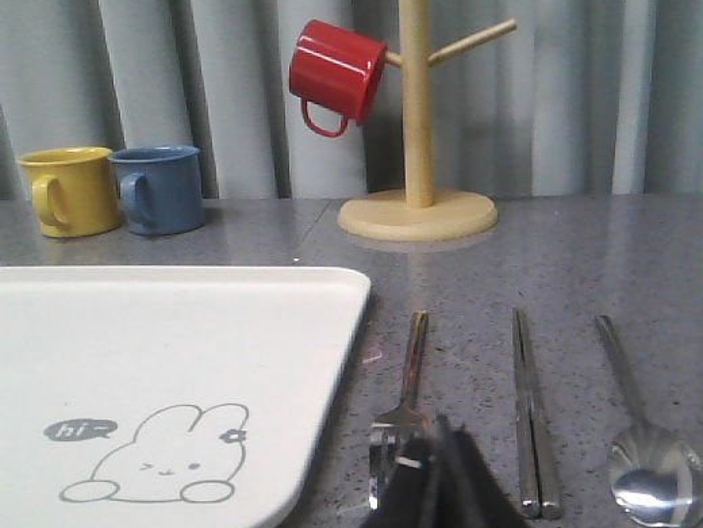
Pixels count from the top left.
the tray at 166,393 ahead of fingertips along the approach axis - 0.196 metres
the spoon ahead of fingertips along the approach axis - 0.122 metres
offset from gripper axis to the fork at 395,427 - 0.019 metres left; 0.082 metres down
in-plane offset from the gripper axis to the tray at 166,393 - 0.134 metres left; 0.087 metres down
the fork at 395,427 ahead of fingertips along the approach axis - 0.157 metres
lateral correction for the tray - 0.134 metres left
